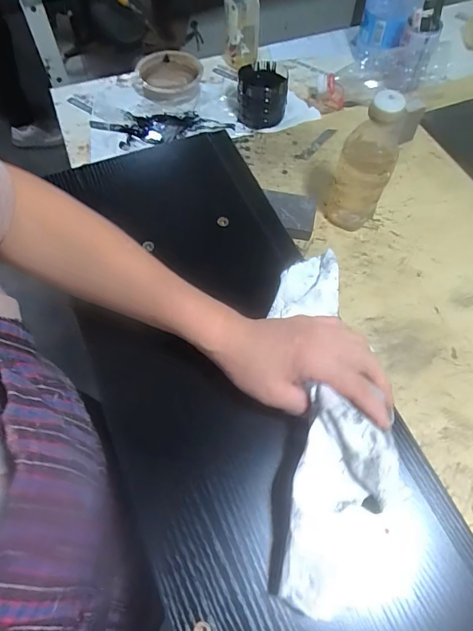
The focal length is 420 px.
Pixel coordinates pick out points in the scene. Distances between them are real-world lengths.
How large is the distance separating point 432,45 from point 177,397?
0.754 meters

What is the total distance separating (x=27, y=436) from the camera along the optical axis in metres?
0.214

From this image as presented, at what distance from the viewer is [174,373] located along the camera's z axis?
1.294 ft

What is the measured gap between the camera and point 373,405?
12.70 inches

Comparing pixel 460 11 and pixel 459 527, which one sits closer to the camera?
pixel 459 527

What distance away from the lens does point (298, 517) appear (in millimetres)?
291

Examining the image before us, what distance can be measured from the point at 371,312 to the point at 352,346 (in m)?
0.272

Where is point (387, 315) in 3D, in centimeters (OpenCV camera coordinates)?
(20.9, 0.0, 58.7)

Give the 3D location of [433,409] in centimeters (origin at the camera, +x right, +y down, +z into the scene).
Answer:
(24.7, 11.7, 53.0)

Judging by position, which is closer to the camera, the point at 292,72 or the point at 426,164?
the point at 426,164

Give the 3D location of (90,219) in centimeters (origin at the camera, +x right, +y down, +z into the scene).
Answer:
(-12.3, -8.1, 35.6)

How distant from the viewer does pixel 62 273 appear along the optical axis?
35.9cm

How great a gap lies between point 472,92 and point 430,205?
11.35 inches

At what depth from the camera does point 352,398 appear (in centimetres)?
31.9

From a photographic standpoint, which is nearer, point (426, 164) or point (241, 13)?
point (426, 164)

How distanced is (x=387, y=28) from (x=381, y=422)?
31.23 inches

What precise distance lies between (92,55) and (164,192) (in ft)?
4.819

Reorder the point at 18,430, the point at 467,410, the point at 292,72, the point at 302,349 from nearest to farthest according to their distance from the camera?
1. the point at 18,430
2. the point at 302,349
3. the point at 467,410
4. the point at 292,72

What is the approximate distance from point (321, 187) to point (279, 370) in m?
0.496

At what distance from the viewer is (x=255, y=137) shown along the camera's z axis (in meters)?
0.784

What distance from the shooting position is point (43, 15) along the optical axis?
120.1 centimetres

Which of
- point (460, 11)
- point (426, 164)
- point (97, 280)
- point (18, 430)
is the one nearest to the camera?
point (18, 430)

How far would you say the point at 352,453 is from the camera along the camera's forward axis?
0.302 meters
